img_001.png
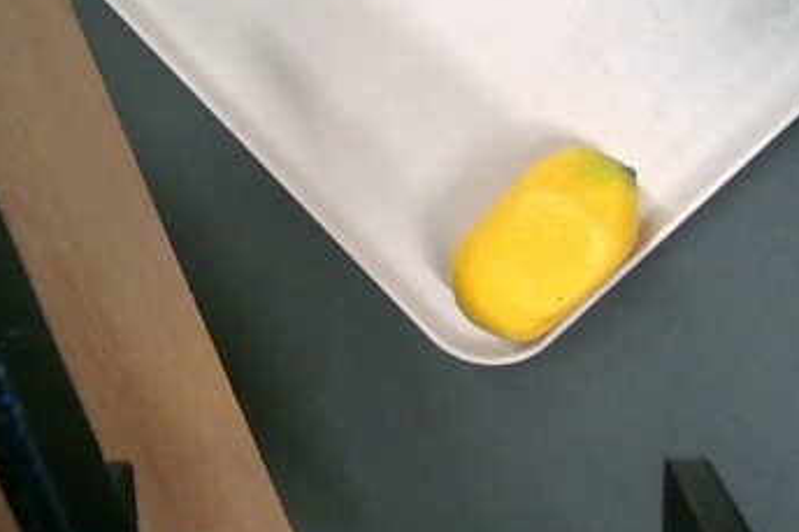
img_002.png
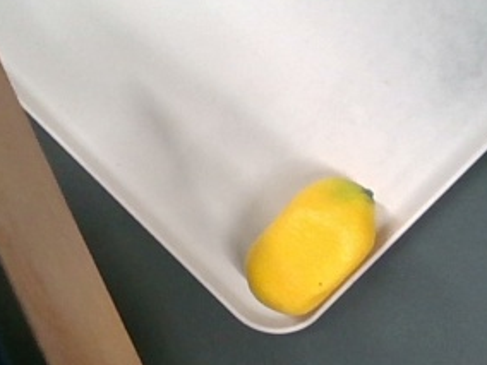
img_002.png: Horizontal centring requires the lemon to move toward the left.
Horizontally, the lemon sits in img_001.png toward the right.
